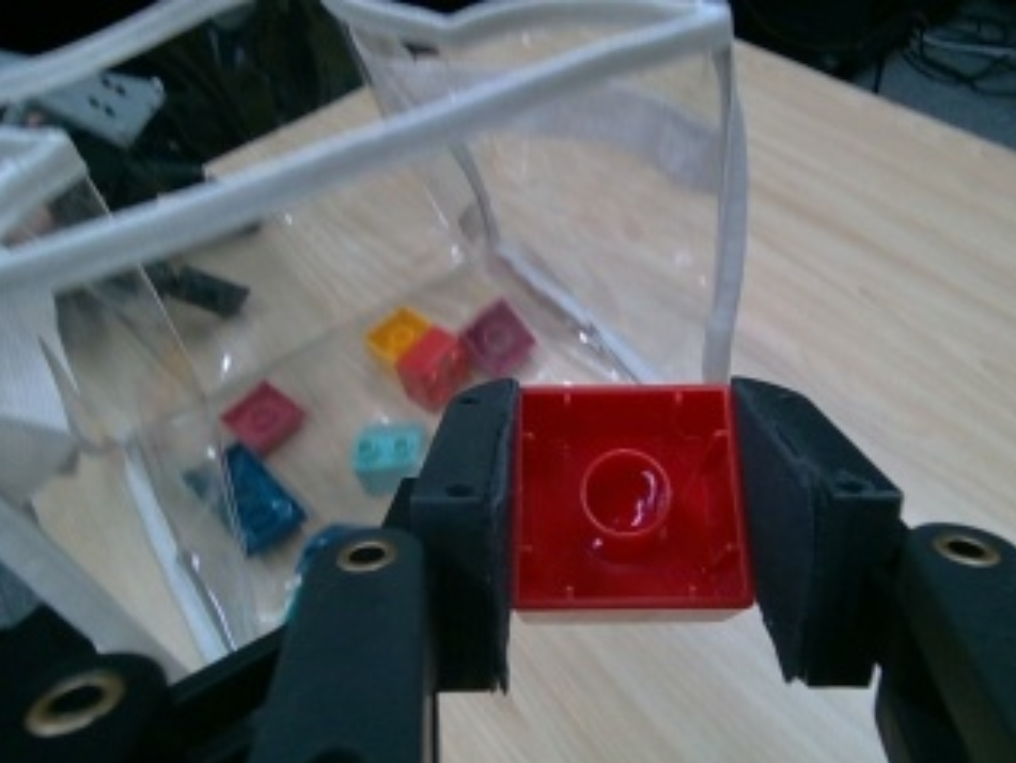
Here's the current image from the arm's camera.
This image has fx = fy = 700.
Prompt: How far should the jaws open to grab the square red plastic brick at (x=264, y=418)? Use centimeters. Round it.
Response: 3 cm.

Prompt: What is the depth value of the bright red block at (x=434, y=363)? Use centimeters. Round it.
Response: 35 cm.

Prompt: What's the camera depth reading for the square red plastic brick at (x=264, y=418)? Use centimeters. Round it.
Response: 37 cm.

